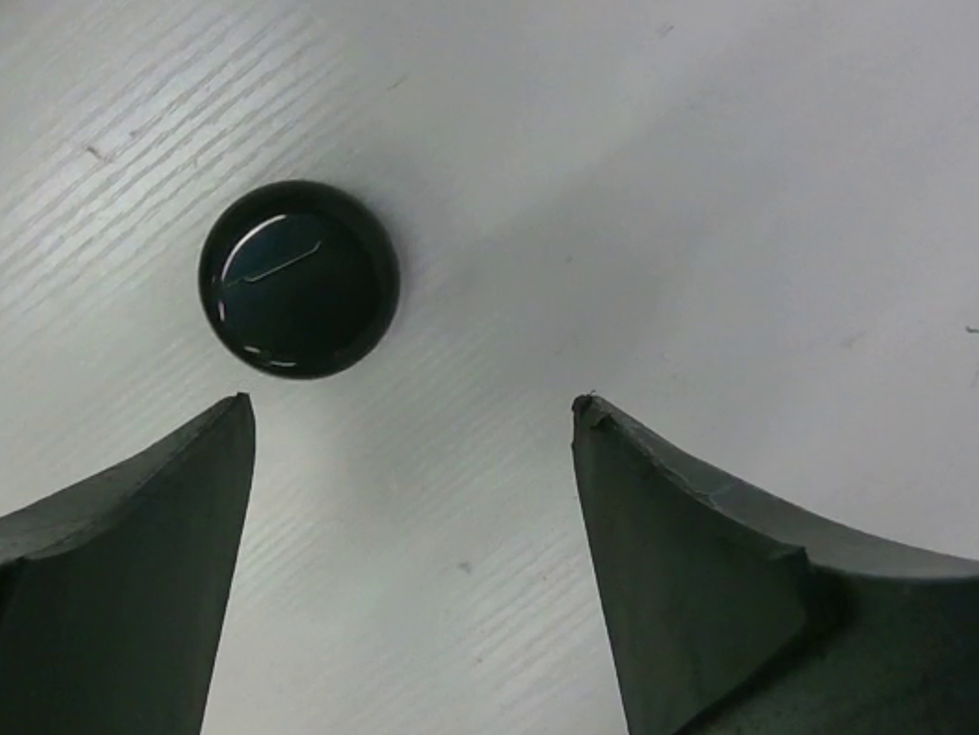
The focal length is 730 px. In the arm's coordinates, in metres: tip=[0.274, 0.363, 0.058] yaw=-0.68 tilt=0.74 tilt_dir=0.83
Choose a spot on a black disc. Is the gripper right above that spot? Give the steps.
Black disc: pixel (300, 280)
Spot straight below the gripper: (405, 367)
Error right in the picture ≈ -0.025 m
Error up in the picture ≈ 0.025 m
Picture right, in the arm's axes = (cos(yaw), sin(yaw)) = (cos(-0.68), sin(-0.68)) = (0.778, -0.629)
Picture up, in the arm's axes = (-sin(yaw), cos(yaw)) = (0.629, 0.778)
Move = error right × picture right + error up × picture up = -0.025 × (0.778, -0.629) + 0.025 × (0.629, 0.778) = (-0.004, 0.035) m
Goal = tip + move = (0.274, 0.363) + (-0.004, 0.035) = (0.270, 0.398) m
Distance to move = √((-0.004)² + 0.035²) = 0.035 m
Lined up (within 0.02 m)? 0.035 ≥ 0.02, so no
